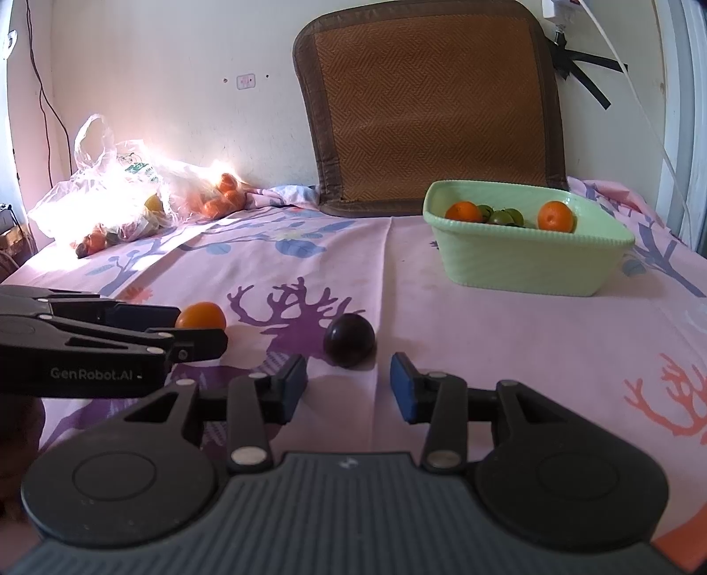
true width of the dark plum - 3 centimeters
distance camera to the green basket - 20 centimeters
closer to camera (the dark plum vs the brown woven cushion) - The dark plum
